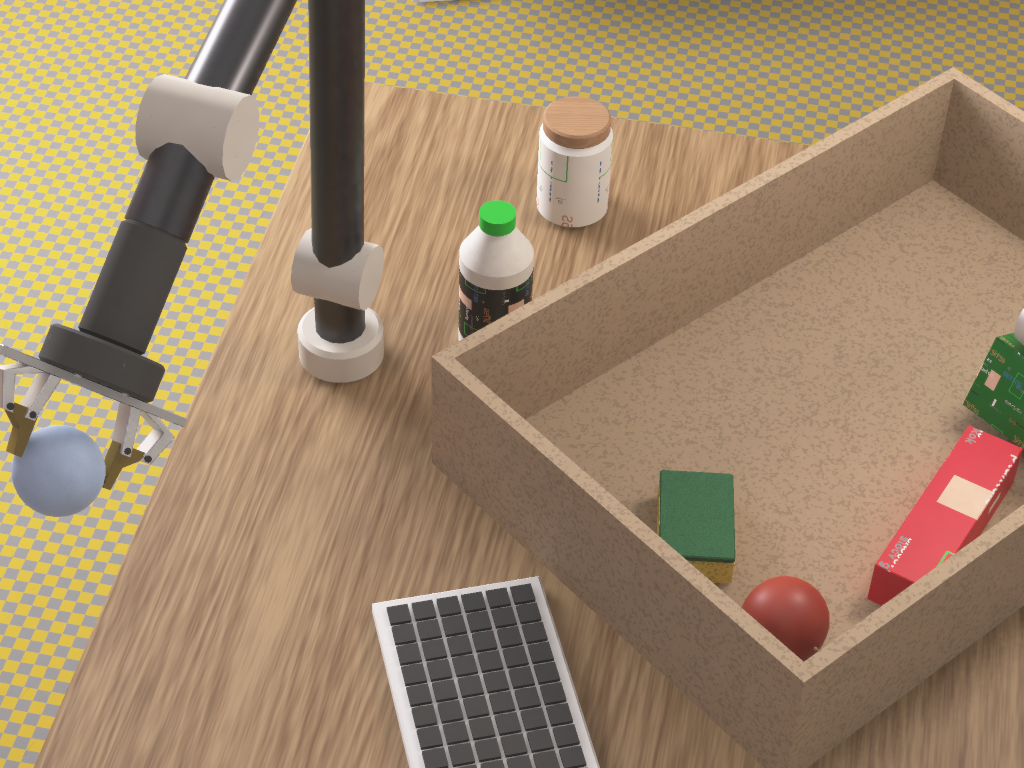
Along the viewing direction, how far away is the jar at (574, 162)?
1.86 m.
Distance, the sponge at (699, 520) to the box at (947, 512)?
0.19 m.
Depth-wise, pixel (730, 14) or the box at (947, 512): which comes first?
The box at (947, 512).
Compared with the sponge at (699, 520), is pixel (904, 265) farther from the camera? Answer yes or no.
Yes.
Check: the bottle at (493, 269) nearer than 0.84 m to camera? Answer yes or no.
No.
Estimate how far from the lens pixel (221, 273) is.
2.84 m.
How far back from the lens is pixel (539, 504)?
1.60 m.
